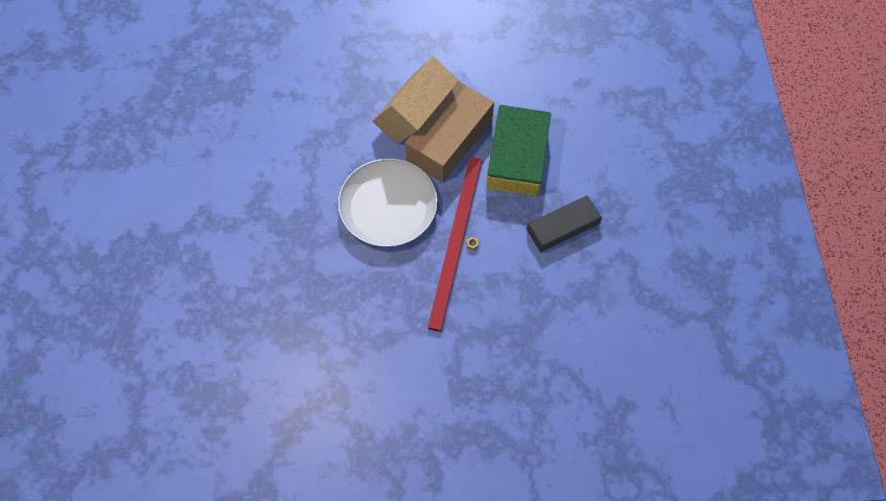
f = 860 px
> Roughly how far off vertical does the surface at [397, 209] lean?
90 degrees
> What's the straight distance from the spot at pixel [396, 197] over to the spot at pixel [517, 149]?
157 millimeters
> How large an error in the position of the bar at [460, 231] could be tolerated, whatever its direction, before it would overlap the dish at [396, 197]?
24 millimeters
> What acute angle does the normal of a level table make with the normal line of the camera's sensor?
24 degrees
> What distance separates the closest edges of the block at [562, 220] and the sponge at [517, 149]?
33 millimeters
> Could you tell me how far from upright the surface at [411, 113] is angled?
63 degrees
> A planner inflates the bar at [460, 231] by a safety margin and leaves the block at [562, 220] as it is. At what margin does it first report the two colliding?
71 millimeters
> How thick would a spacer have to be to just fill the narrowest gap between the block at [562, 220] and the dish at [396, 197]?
109 millimeters
